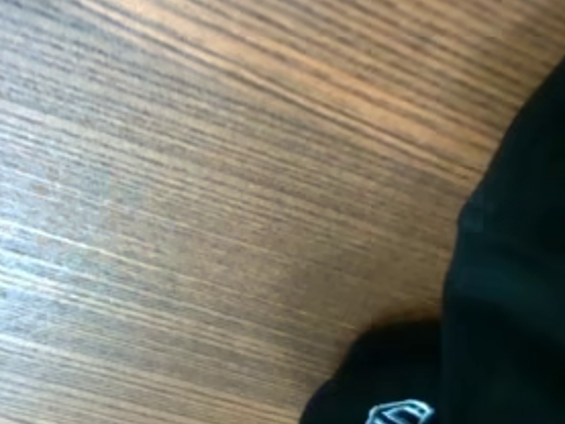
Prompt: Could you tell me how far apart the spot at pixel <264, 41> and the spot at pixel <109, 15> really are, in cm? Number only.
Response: 3.5

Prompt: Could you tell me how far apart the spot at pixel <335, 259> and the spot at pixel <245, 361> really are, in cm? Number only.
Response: 4.2

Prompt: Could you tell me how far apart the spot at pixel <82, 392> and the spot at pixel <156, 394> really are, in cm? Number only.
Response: 2.2

